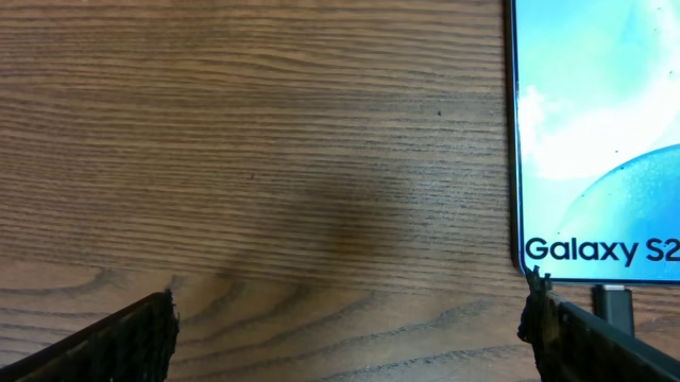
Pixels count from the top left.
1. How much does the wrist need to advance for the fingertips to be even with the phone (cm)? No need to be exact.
Approximately 9 cm
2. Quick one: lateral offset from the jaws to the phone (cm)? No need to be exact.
11 cm to the right
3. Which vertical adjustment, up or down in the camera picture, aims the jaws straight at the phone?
Up
